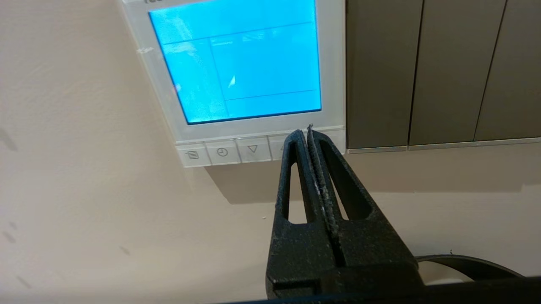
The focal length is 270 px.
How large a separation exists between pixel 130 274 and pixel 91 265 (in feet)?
0.11

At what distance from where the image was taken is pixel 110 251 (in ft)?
0.71

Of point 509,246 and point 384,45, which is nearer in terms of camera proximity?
point 384,45

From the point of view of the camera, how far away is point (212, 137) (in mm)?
131

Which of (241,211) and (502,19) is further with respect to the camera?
(241,211)

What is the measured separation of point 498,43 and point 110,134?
0.19 metres

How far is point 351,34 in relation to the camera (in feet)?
0.34

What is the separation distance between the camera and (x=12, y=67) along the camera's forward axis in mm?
137

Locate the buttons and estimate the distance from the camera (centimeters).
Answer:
(237, 150), 13.4 centimeters

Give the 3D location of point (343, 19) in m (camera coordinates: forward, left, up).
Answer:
(0.099, -0.026, 0.049)

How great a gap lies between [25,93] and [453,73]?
0.687 feet

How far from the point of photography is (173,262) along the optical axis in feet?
0.71

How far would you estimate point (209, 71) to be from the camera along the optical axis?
0.373ft

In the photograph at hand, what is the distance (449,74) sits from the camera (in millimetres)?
109

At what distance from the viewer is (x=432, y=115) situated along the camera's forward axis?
4.64 inches

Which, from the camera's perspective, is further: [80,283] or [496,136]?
[80,283]

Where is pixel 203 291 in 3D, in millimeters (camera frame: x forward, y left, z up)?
(237, 60, -121)

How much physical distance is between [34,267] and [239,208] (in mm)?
203
